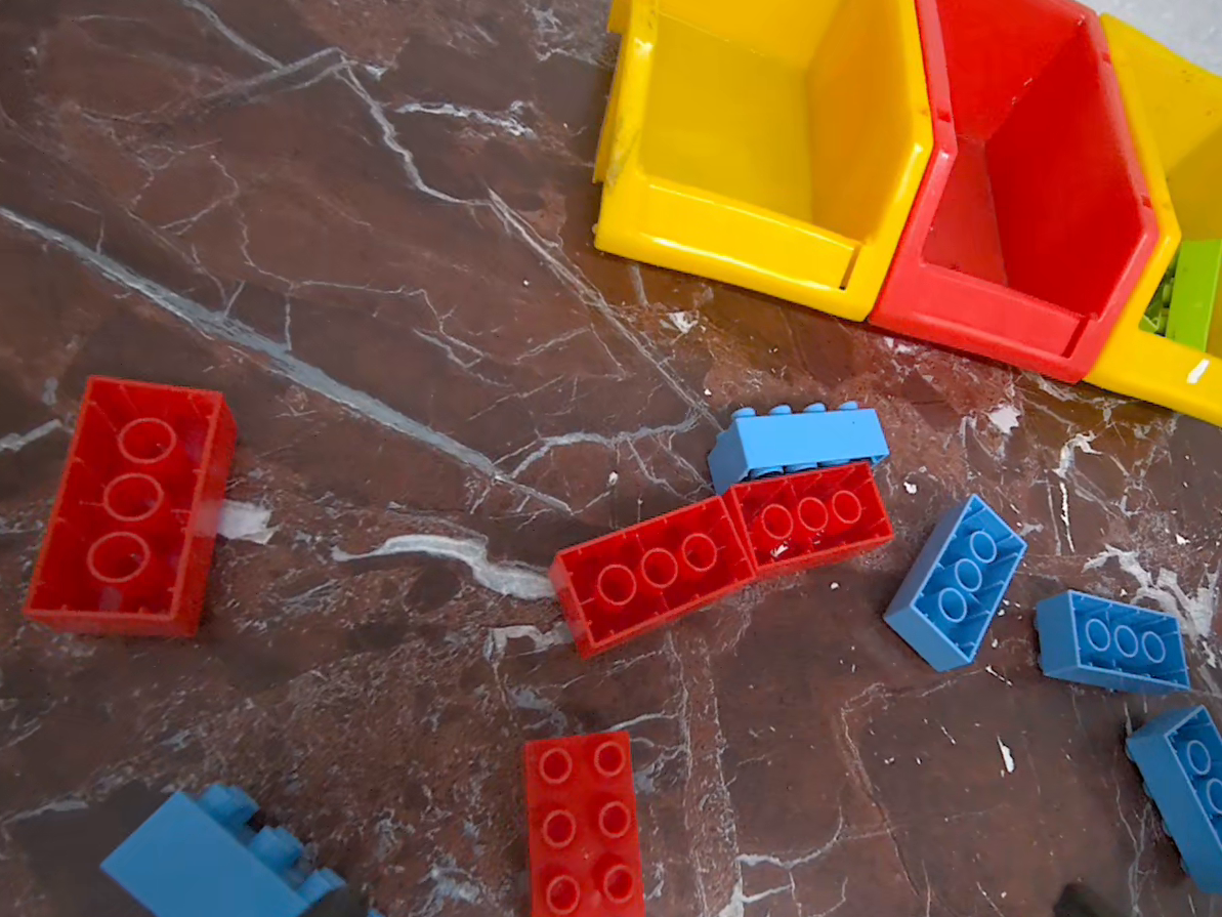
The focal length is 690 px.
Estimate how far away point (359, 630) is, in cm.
21.5
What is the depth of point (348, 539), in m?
0.22
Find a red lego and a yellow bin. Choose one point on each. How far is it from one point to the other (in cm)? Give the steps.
Red lego: at (132, 526), depth ≈ 18.6 cm
Yellow bin: at (767, 137), depth ≈ 34.9 cm
Difference in the image plane ≈ 26.3 cm
Depth difference = 34.9 - 18.6 = 16.3 cm
Straight-line distance = √(difference in the image plane² + depth difference²) = √(26.3² + 16.3²) = 30.9 cm
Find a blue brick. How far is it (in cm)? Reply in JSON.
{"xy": [945, 602], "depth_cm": 28.0}
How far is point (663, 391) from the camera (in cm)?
28.3
